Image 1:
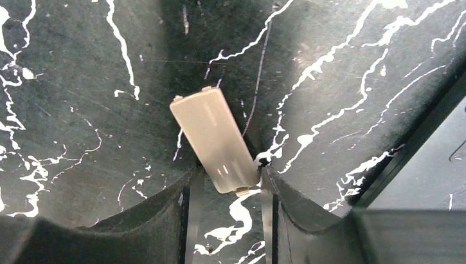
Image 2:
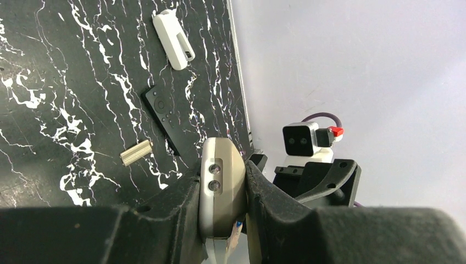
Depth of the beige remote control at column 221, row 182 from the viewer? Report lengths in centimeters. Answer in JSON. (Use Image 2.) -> {"value_cm": 10.5}
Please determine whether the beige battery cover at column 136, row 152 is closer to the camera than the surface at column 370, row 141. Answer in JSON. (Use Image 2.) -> {"value": true}
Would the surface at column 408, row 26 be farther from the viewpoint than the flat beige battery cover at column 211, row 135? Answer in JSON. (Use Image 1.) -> {"value": false}
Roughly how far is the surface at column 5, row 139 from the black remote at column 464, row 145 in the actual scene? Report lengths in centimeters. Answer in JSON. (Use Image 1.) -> {"value_cm": 21.5}
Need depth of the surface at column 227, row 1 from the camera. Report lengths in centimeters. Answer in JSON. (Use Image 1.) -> {"value_cm": 9.6}
